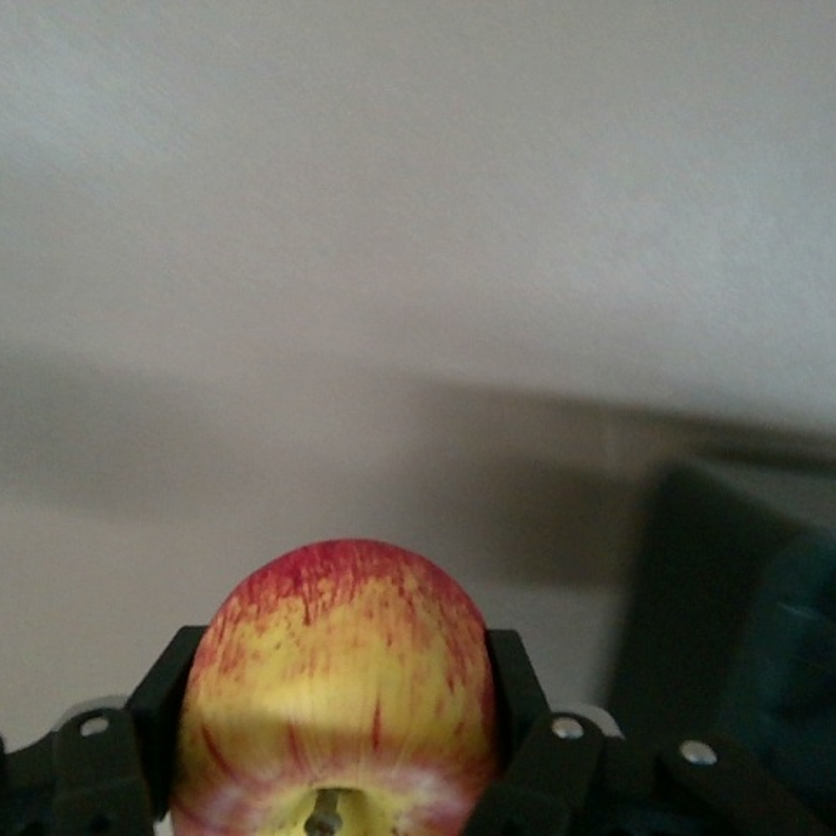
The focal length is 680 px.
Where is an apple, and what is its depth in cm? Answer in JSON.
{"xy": [340, 713], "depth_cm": 11.9}
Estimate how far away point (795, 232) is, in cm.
31.3
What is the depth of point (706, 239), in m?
0.311
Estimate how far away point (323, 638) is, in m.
0.128
